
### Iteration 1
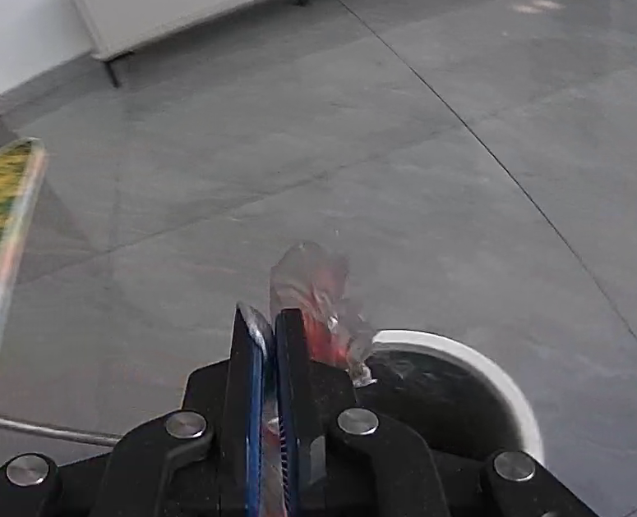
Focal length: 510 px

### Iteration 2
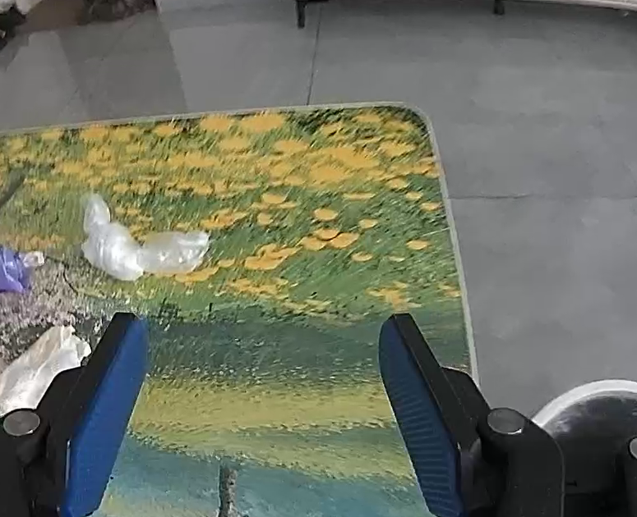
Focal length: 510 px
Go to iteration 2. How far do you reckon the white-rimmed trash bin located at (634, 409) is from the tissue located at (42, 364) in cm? They're about 54.6 cm apart.
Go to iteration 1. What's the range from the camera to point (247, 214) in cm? The depth is 100.2 cm.
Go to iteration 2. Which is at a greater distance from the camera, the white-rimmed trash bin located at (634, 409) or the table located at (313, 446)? I'd go with the white-rimmed trash bin.
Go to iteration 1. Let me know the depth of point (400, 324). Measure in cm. Close to 75.2 cm.
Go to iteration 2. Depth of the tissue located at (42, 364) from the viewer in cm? I'd say 28.1 cm.
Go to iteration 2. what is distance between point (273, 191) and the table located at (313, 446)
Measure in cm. 20.4 cm or so.
